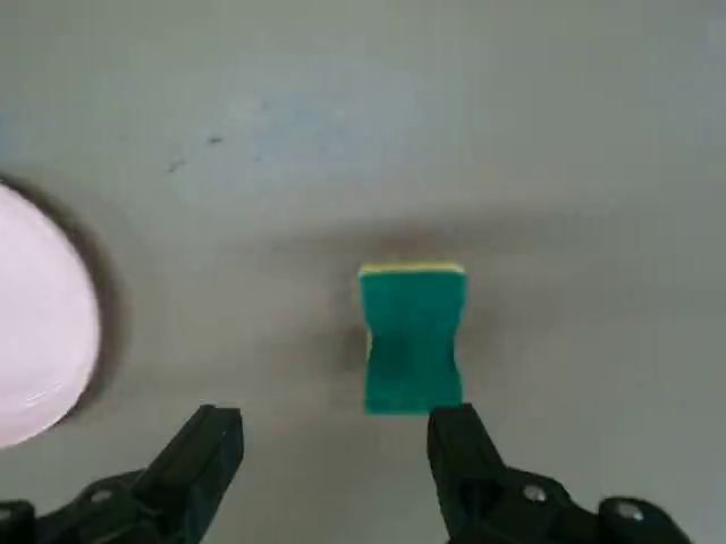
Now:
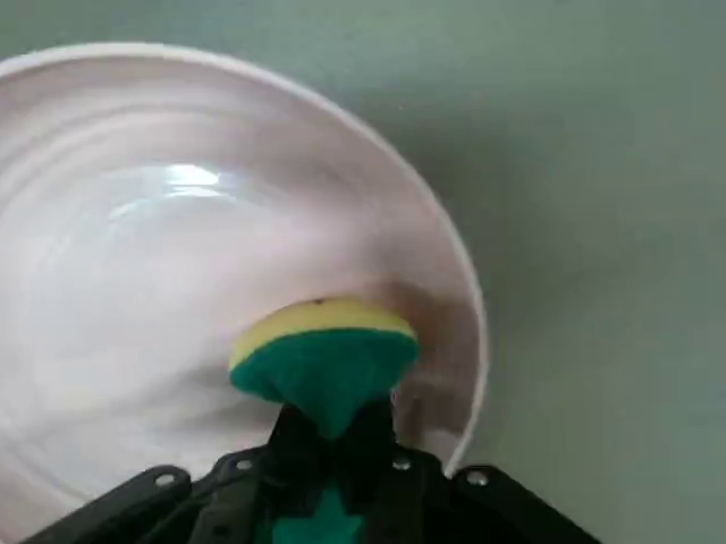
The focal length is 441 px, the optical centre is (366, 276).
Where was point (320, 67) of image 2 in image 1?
[53, 180]
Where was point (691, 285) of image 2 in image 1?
[239, 317]
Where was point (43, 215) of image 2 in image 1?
out of view
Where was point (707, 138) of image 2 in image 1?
[237, 243]
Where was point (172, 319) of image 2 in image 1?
out of view
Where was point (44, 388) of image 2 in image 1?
out of view
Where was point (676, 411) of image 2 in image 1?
[240, 391]
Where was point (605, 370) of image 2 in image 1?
[197, 357]
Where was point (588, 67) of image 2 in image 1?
[176, 201]
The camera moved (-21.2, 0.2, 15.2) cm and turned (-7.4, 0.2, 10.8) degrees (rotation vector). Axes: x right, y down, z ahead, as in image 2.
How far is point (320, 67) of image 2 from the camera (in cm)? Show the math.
In image 1: (53, 180)
Lens distortion: small
With the camera's turn undone = (53, 180) rotated by (7.4, -0.2, -10.8) degrees = (23, 182)
Shift in x = 23 − 320 = -297 px
Pixels from centre = 23 − 366 = -343 px
Depth = (focal length × move right − pixels from centre × move ahead) ÷ shift = (441 × (-21.2) − (-343) × 15.2) ÷ (-297) = (-9349.2 − (-5213.6)) ÷ (-297) = -4135.6 ÷ (-297) = 13.9 cm
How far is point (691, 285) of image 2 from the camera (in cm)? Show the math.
In image 1: (239, 317)
Lens distortion: small
With the camera's turn undone = (239, 317) rotated by (7.4, -0.2, -10.8) degrees = (243, 283)
Shift in x = 243 − 691 = -448 px
Pixels from centre = 243 − 366 = -123 px
Depth = (focal length × move right − pixels from centre × move ahead) ÷ shift = (441 × (-21.2) − (-123) × 15.2) ÷ (-448) = (-9349.2 − (-1869.6)) ÷ (-448) = -7479.6 ÷ (-448) = 16.7 cm
